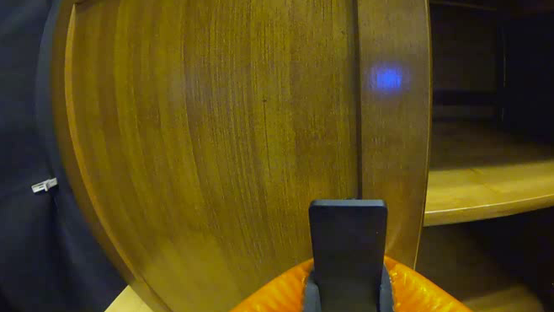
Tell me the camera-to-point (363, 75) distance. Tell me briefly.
Point (363, 75) sits about 11.5 centimeters away.

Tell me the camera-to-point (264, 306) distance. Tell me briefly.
Point (264, 306) sits about 9.4 centimeters away.

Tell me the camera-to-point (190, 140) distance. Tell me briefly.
Point (190, 140) sits about 15.1 centimeters away.

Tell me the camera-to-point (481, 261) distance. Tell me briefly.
Point (481, 261) sits about 35.7 centimeters away.

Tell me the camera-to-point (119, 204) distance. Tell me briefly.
Point (119, 204) sits about 18.7 centimeters away.

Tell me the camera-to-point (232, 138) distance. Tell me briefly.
Point (232, 138) sits about 14.4 centimeters away.

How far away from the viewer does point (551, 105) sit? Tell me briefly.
Depth: 22.0 centimeters.

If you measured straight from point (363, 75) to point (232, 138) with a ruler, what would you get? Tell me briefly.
Roughly 7.7 centimeters.

